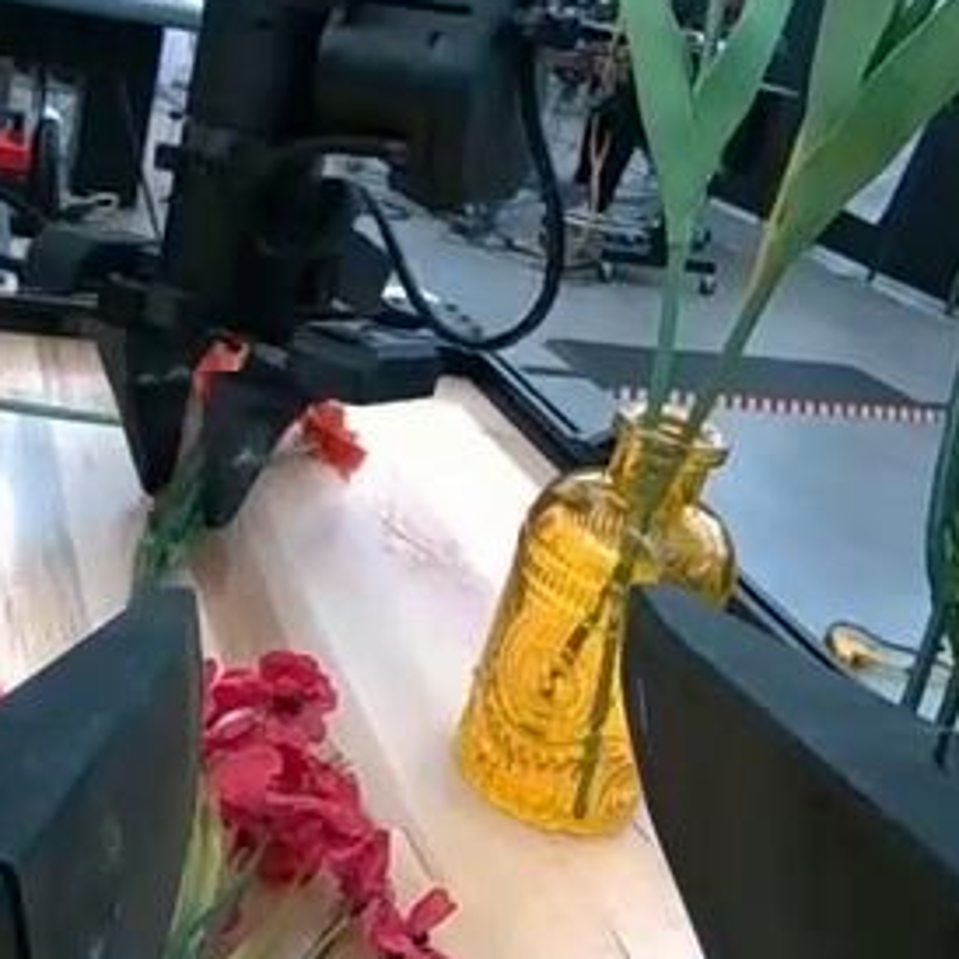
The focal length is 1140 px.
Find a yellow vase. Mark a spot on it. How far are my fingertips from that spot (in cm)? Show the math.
Where the fingertips would meet: pixel (425, 646), depth ≈ 10.9 cm
Yellow vase: pixel (547, 757), depth ≈ 34.7 cm
Ahead = object depth - fingertip depth = 34.7 - 10.9 = 23.8 cm
Right of the fingertips ≈ 6.0 cm
Down from the fingertips ≈ 7.5 cm
Total distance = √(ahead² + right² + down²) = √(23.8² + 6.0² + 7.5²) = 25.7 cm
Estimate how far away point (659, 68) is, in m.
0.326
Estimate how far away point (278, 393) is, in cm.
43.0
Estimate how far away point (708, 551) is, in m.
0.333
